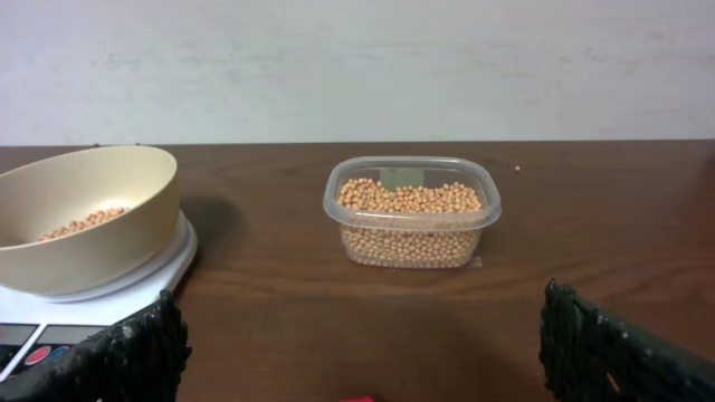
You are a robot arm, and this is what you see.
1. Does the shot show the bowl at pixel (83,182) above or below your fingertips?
above
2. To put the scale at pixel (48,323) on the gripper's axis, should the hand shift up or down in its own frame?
down
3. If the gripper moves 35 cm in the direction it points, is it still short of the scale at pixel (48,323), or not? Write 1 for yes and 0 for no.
0
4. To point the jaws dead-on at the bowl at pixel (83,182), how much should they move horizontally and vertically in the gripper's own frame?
left by 27.7 cm; down by 6.5 cm
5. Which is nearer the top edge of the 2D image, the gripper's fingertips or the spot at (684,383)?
the gripper's fingertips
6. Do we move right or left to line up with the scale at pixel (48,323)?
left
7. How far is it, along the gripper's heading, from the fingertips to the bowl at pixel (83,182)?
26.5 cm
